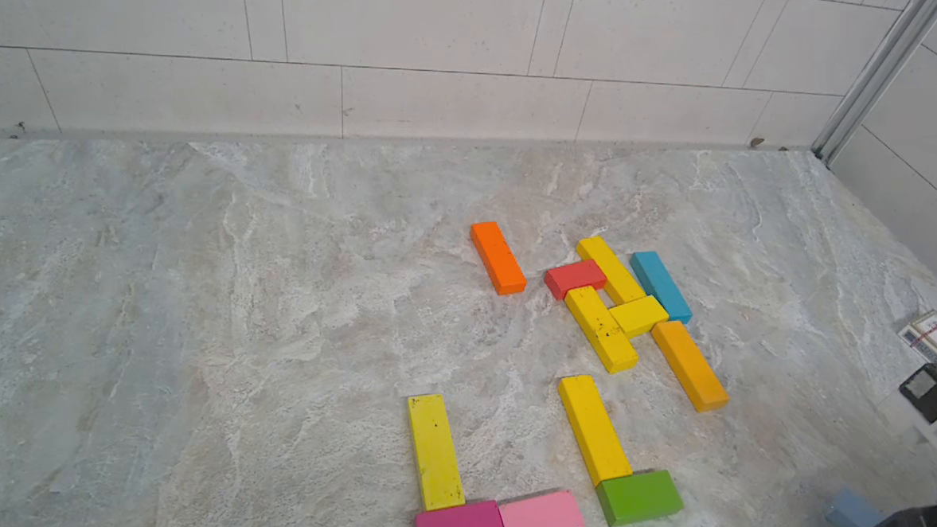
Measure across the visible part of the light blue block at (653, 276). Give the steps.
Physical span ≈ 8.6 cm
Opposite edges: (639, 252), (680, 322)
Span in pixels = √((680 - 639)² + (322 - 252)²) = 81 px
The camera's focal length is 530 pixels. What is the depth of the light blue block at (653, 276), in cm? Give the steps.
Depth = focal length × physical span / span in pixels = 530 × 8.6 / 81 = 56.3 cm
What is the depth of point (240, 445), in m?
0.379
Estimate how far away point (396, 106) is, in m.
0.645
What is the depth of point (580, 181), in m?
0.653
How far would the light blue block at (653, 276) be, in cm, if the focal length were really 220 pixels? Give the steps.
Depth = focal length × physical span / span in pixels = 220 × 8.6 / 81 = 23.4 cm
